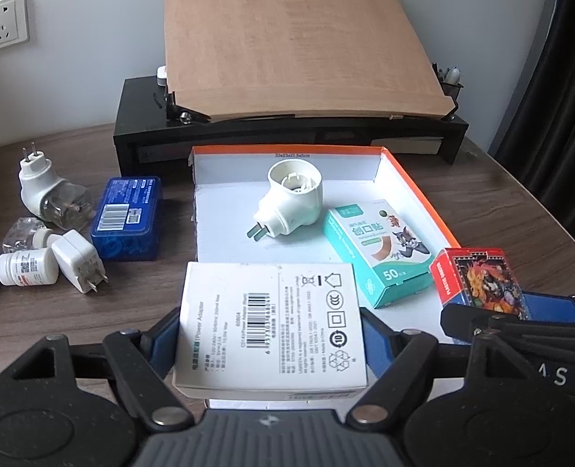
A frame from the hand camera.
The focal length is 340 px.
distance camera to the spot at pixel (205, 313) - 131 millimeters.
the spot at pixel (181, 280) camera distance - 282 millimeters.
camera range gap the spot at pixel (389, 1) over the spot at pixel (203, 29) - 118 millimeters.
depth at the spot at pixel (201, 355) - 120 millimeters.
